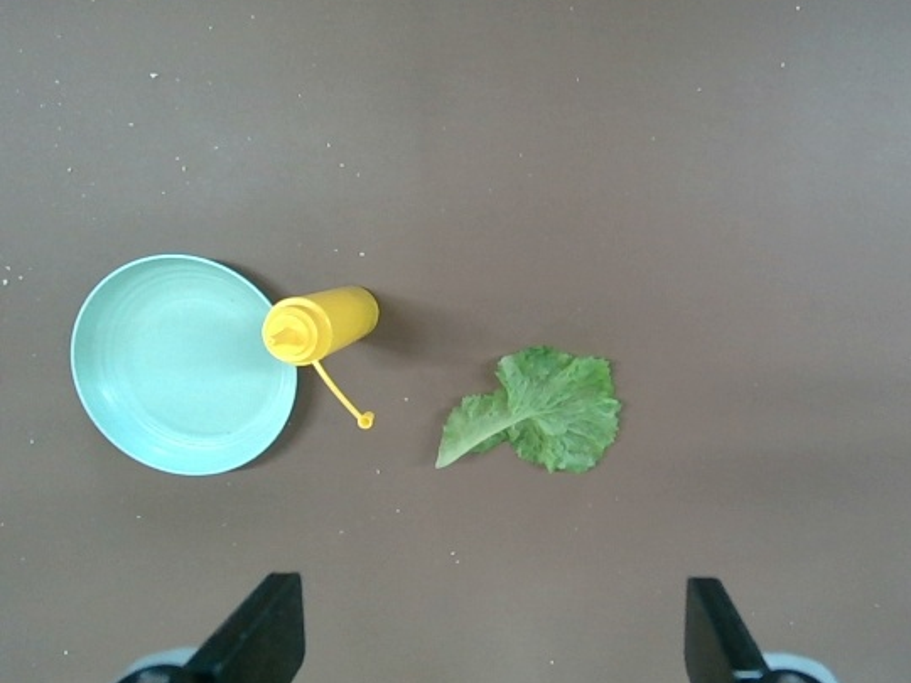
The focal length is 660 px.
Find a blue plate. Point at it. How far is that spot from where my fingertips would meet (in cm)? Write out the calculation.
Where the fingertips would meet: at (501, 593), depth ≈ 16.4 cm
Blue plate: at (181, 385), depth ≈ 59.1 cm
Ahead = object depth - fingertip depth = 59.1 - 16.4 = 42.7 cm
Right of the fingertips ≈ -32.0 cm
Down from the fingertips ≈ -3.2 cm
Total distance = sqrt(ahead^2 + right^2 + down^2) = sqrt(42.7^2 + (-32.0)^2 + (-3.2)^2) = 53.5 cm
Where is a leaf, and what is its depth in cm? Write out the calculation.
Location: (557, 407)
Edge pixels: (460, 405), (618, 412)
Size in pixels = sqrt((618 - 460)^2 + (412 - 405)^2) = 158 px
Physical size ≈ 14.3 cm
Distance = focal length * physical size / size in pixels = 660 * 14.3 / 158 = 59.7 cm
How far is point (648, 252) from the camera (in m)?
0.576
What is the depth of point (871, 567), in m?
0.632
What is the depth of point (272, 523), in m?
0.624
